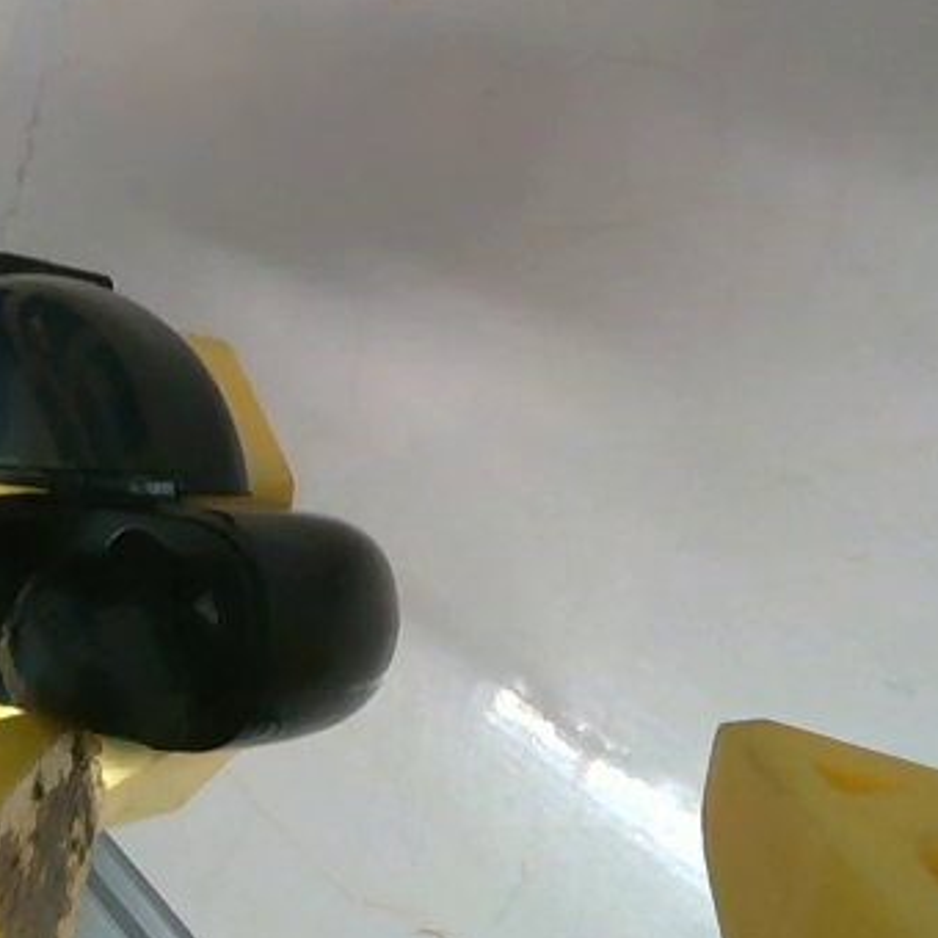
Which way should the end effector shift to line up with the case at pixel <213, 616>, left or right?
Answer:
left
